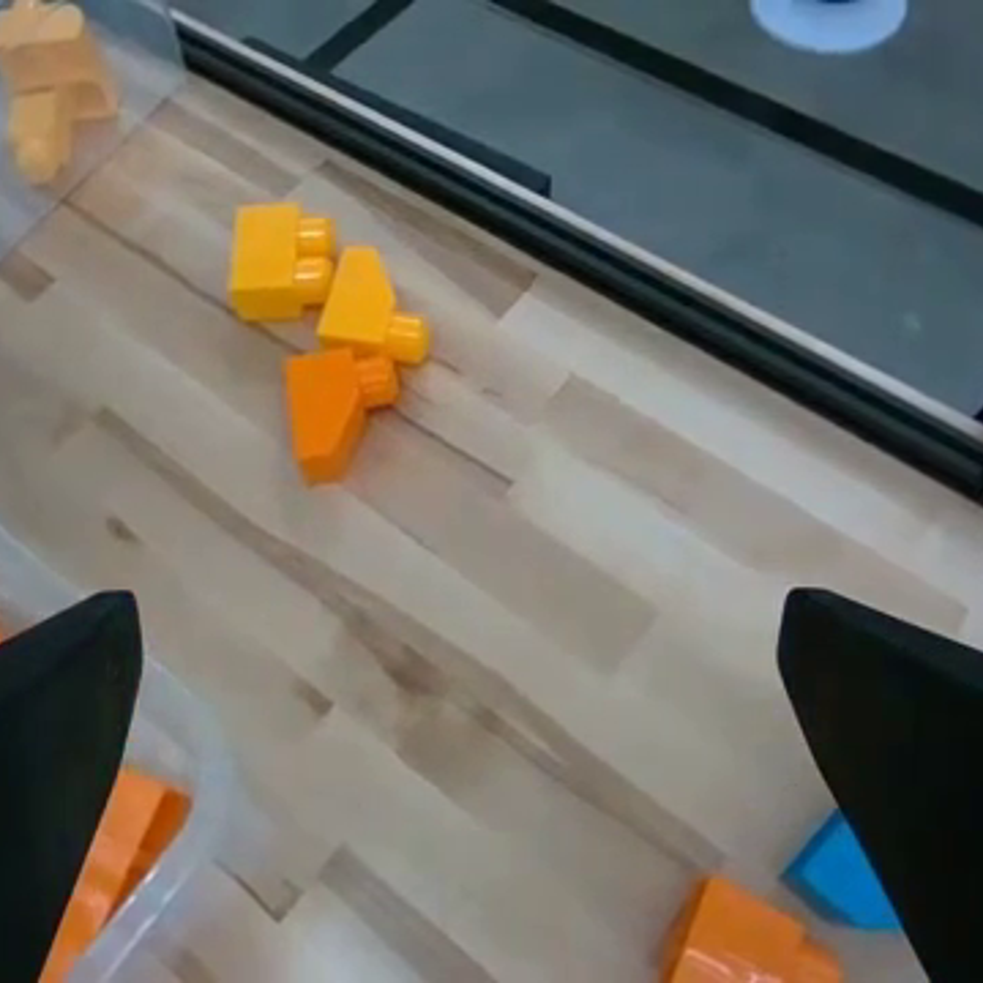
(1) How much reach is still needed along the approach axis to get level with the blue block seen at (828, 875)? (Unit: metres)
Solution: 0.173 m
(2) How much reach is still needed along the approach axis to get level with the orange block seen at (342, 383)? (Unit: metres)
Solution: 0.362 m
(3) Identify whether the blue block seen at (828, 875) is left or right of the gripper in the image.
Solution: right
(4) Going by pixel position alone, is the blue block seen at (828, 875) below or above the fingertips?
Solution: below
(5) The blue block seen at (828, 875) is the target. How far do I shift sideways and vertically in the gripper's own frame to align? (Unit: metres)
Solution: right 0.157 m / down 0.208 m
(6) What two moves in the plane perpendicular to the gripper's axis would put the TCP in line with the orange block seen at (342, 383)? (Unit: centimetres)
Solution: left 4.1 cm / down 5.9 cm
